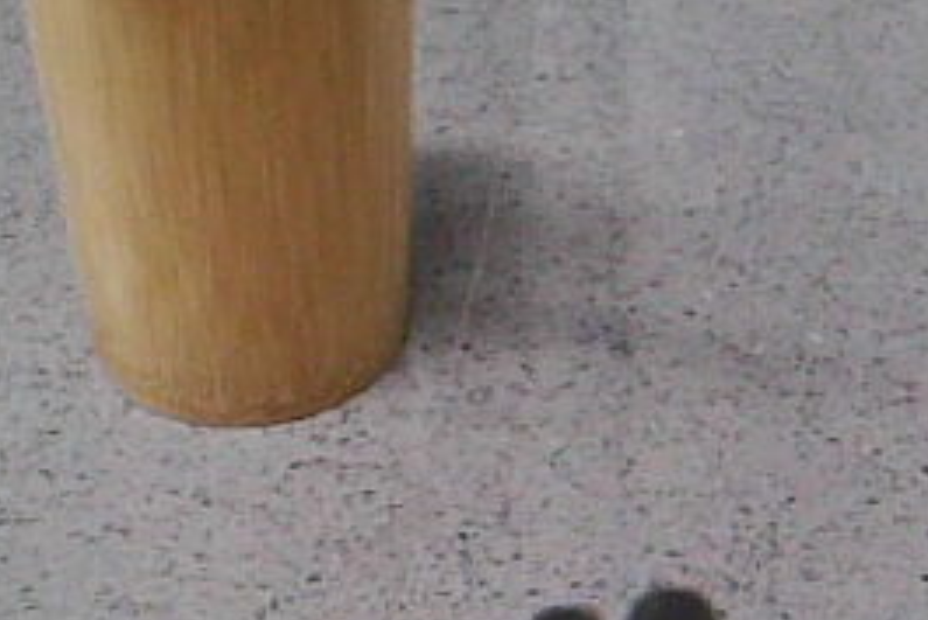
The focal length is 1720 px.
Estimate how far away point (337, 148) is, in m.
0.37
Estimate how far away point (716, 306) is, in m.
0.46
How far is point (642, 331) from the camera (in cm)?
45.3
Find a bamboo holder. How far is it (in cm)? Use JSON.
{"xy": [225, 89], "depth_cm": 34.6}
